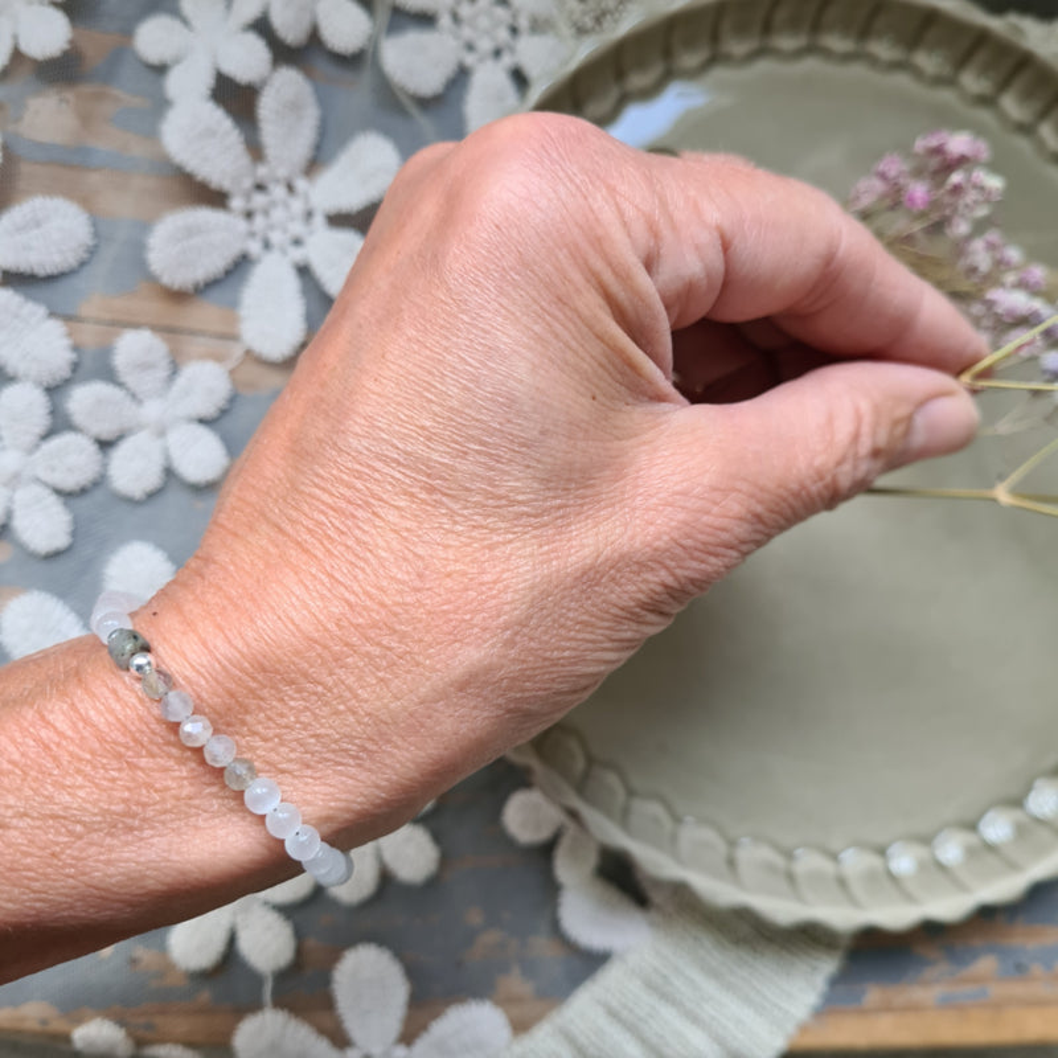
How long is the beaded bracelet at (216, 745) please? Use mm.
59 mm.
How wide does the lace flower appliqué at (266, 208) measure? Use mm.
64 mm.
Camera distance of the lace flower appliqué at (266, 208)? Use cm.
27.7 cm.
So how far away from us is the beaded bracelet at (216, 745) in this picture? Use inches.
7.5 in.
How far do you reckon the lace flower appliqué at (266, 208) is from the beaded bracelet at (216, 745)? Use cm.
13.9 cm.
